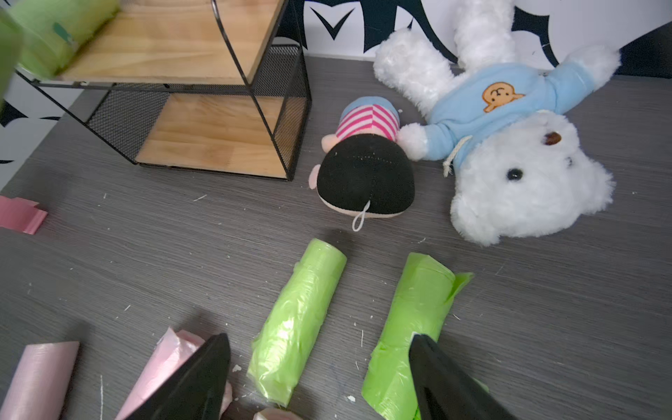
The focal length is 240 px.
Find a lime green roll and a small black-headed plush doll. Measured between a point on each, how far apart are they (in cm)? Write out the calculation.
Lime green roll: at (59, 23), depth ~ 25.0 cm
Small black-headed plush doll: at (362, 178), depth ~ 24.8 cm
Gap in the image plane ~ 35.8 cm
Depth gap = 25.0 - 24.8 = 0.2 cm
Distance = sqrt(gap in the image plane**2 + depth gap**2) = sqrt(35.8**2 + 0.2**2) = 35.8 cm
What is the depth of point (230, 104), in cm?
42.8
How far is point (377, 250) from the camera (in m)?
0.307
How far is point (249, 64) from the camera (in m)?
0.228
